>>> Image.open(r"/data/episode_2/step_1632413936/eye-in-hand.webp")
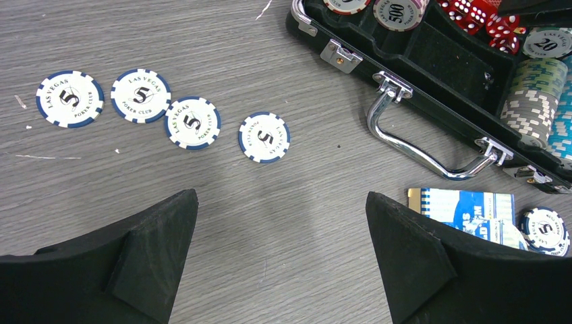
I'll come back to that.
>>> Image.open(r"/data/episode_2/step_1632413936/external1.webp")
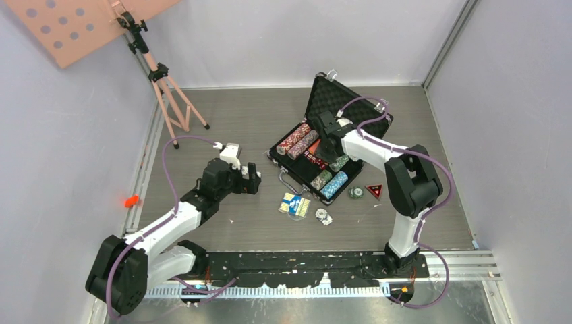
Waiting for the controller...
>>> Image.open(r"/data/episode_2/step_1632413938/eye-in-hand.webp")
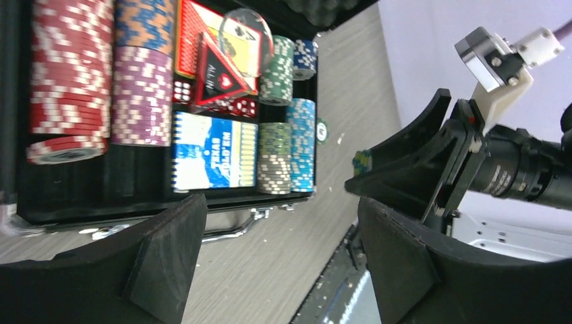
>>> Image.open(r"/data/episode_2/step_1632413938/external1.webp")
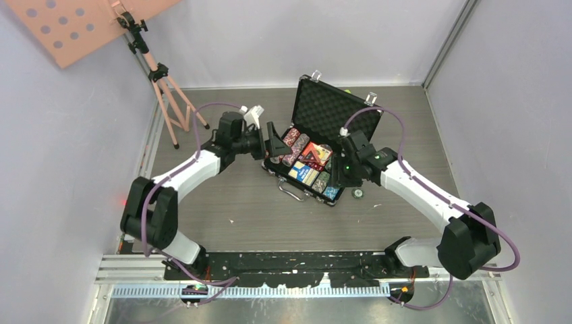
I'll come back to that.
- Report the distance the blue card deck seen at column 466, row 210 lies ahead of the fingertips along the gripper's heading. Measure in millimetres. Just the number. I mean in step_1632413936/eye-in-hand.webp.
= 40
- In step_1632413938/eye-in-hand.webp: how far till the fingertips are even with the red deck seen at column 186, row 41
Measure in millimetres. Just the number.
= 154
